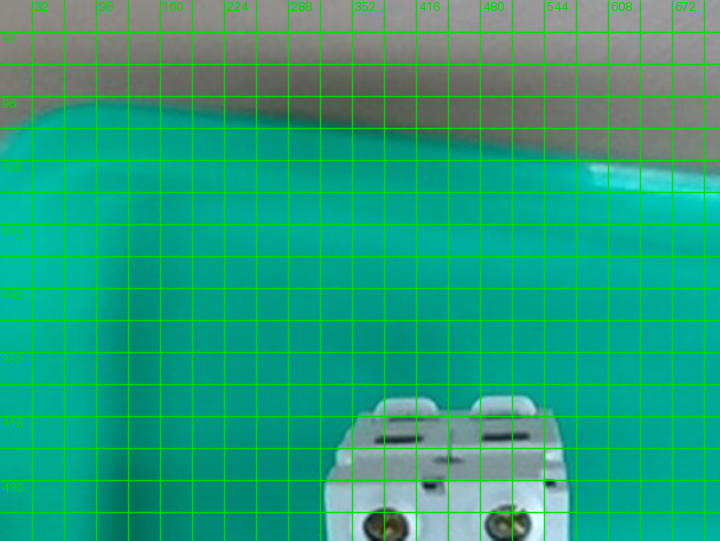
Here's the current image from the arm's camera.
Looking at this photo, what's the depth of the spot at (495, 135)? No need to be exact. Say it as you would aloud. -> twenty-seven centimetres
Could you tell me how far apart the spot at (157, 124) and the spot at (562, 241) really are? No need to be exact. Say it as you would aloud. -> ten centimetres
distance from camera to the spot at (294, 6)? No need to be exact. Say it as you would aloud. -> twenty-seven centimetres
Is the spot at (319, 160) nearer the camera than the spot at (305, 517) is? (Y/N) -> Y
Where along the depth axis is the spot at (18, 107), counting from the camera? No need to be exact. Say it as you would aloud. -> twenty-eight centimetres
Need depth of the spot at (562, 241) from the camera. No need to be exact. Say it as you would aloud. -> twenty-seven centimetres
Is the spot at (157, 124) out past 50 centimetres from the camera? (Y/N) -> N
